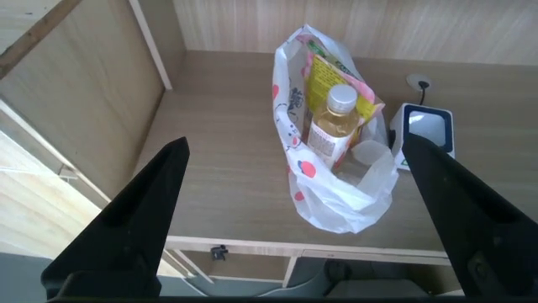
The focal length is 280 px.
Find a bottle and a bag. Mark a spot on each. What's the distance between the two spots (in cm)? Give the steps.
Bottle: pixel (334, 119), depth ≈ 40.2 cm
Bag: pixel (340, 205), depth ≈ 40.1 cm
Difference across the image ≈ 12.5 cm
Depth difference = 40.2 - 40.1 = 0.1 cm
Straight-line distance = √(difference across the image² + depth difference²) = √(12.5² + 0.1²) = 12.5 cm
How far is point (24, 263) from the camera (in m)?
1.097
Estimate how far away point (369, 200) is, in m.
0.378
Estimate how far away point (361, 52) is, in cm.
68.4
